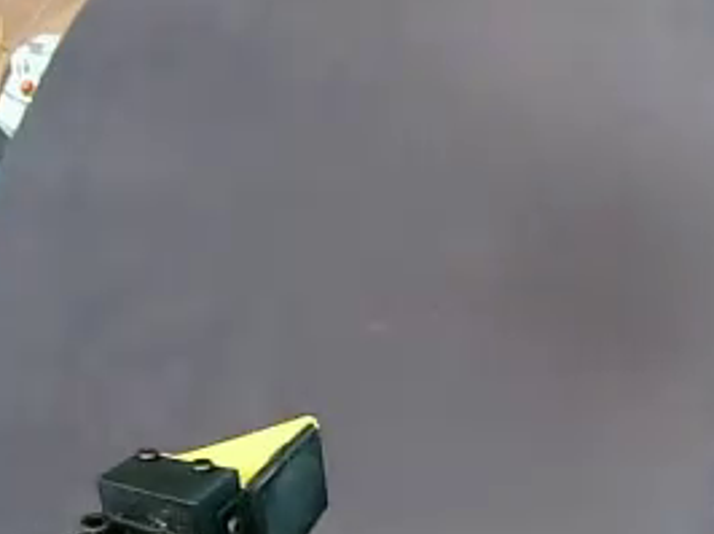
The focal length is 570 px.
Tell me how far into the scene point <194, 28> sits, measured from the camera.
1: 16.2 centimetres 2: 43.9 centimetres 3: 9.8 centimetres 4: 26.7 centimetres
Answer: 2
Is point <514, 143> more than 48 centimetres from where the picture was taken?
1: No 2: Yes
Answer: 1
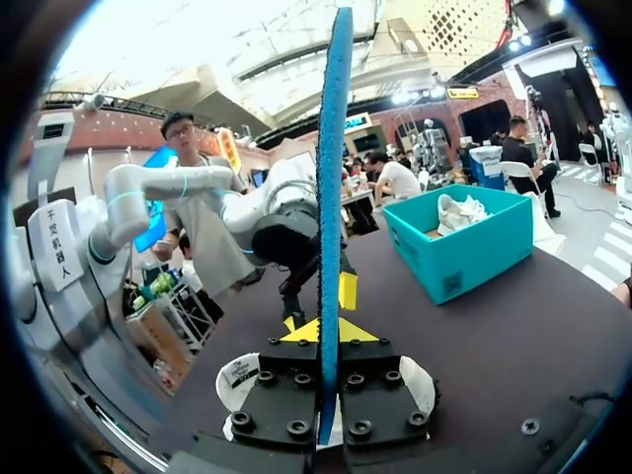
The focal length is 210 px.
Tell me how far into the scene point <308, 85> sits, measured from the camera.
1: 542.2 centimetres 2: 2187.6 centimetres 3: 269.9 centimetres 4: 1089.0 centimetres
Answer: 1
Is point <177, 311> more than 90 centimetres from where the picture was taken?
1: No 2: Yes
Answer: 2
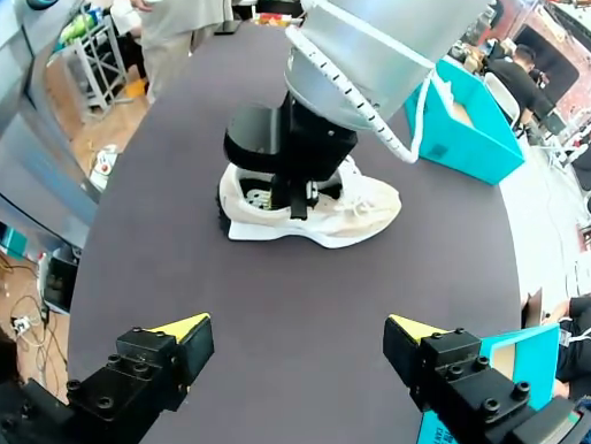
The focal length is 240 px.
Tell me how far into the scene point <267, 104> sits, measured from the camera.
1: 79.6 centimetres 2: 49.9 centimetres
Answer: 2
Is point <468, 59> more than 200 centimetres from where the picture was taken?
1: Yes 2: No
Answer: 1
